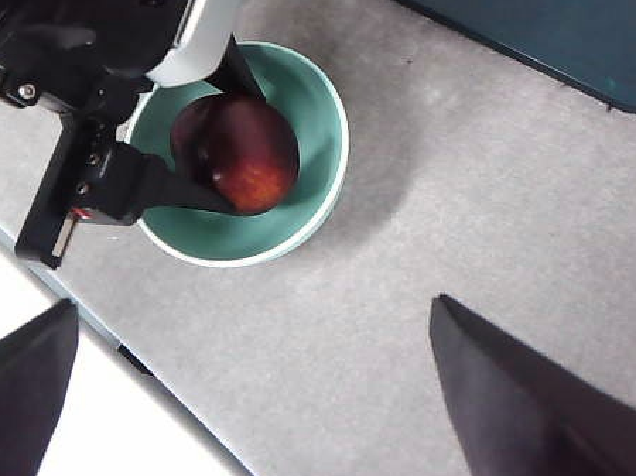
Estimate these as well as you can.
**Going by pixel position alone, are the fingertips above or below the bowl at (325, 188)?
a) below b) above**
a

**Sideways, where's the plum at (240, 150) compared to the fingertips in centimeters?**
0.7 cm to the left

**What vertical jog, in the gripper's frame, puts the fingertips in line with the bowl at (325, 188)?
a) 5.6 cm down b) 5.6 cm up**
a

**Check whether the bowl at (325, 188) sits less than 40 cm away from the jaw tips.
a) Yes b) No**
a

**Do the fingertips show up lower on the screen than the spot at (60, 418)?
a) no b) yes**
a

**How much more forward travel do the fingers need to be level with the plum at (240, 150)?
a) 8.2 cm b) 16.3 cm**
b

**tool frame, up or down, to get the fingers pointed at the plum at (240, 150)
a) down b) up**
a

